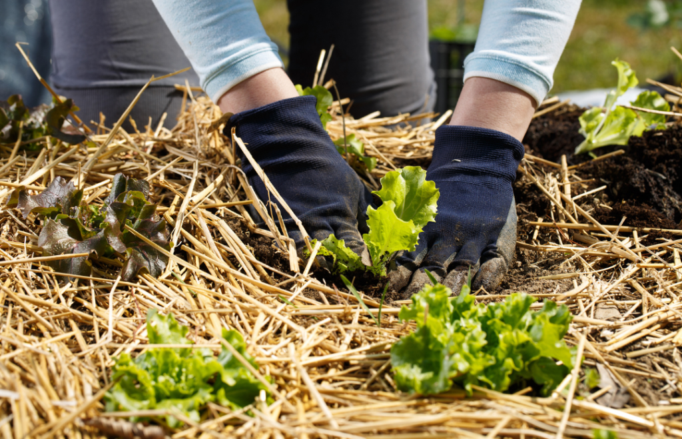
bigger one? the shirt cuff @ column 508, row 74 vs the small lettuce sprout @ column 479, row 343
The small lettuce sprout.
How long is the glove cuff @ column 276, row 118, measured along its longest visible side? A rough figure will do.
9cm.
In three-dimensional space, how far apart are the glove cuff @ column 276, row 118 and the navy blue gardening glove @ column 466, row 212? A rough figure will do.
20cm.
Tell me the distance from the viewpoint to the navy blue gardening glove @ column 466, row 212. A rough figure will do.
50cm.
